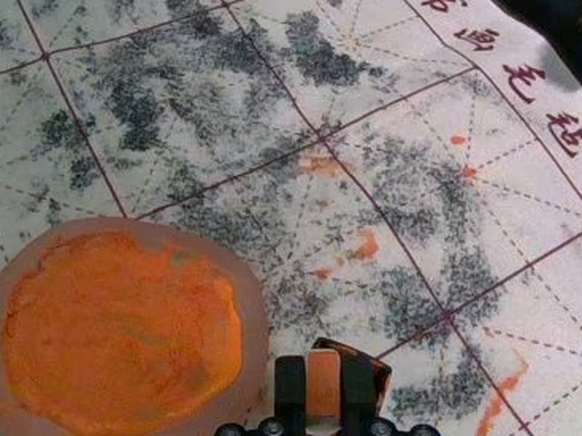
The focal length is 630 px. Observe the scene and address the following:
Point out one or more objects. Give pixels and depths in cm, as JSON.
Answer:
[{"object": "round dish", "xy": [121, 340], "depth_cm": 21.8}, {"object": "orange-ended block", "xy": [325, 384], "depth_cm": 15.5}]

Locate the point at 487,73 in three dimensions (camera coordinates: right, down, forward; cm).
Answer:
(10.4, -7.7, 32.6)

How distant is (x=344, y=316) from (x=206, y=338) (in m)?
0.059

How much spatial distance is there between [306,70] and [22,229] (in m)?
0.156

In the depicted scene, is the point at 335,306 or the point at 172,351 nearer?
the point at 172,351

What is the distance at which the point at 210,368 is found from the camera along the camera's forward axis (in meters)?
0.223

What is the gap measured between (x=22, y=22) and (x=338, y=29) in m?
0.163

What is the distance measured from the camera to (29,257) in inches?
9.11

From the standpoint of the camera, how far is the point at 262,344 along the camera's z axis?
23.8 cm

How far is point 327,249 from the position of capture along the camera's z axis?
0.884 feet

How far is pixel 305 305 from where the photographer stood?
256 millimetres

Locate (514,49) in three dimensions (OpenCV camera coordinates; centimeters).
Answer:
(12.4, -9.3, 33.8)

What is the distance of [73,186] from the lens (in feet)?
0.885

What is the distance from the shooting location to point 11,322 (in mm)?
219

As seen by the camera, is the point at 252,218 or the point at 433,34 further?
the point at 433,34

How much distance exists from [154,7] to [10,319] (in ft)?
0.601

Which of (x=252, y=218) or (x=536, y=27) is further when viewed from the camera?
(x=536, y=27)

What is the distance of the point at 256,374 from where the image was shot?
232 mm
